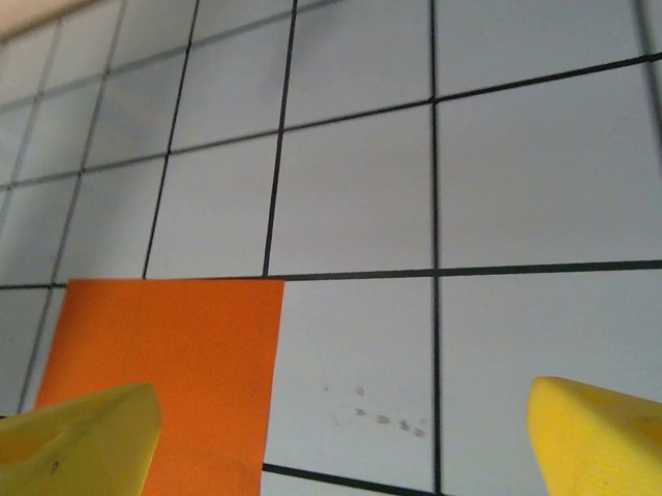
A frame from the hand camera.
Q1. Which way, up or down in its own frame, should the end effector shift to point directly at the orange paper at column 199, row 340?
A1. Down.

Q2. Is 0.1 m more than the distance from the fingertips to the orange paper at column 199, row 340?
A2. No.

